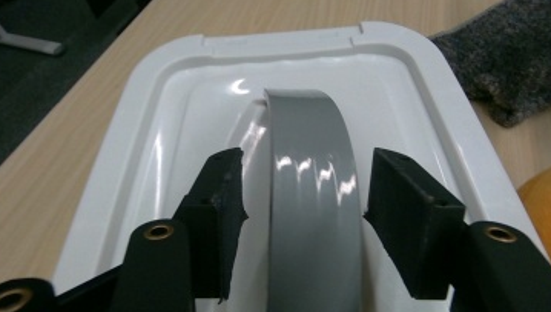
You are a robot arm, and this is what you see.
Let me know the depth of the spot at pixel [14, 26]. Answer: approximately 1.75 m
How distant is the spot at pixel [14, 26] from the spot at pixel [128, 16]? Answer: approximately 0.62 m
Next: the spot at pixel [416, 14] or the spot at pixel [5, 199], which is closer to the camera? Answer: the spot at pixel [5, 199]
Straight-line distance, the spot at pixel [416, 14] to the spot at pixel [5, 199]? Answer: approximately 0.49 m
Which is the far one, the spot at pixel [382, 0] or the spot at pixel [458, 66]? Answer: the spot at pixel [382, 0]
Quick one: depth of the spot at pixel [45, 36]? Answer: approximately 1.67 m
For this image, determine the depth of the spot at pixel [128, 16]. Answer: approximately 1.70 m
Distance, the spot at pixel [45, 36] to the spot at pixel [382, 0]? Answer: approximately 1.84 m
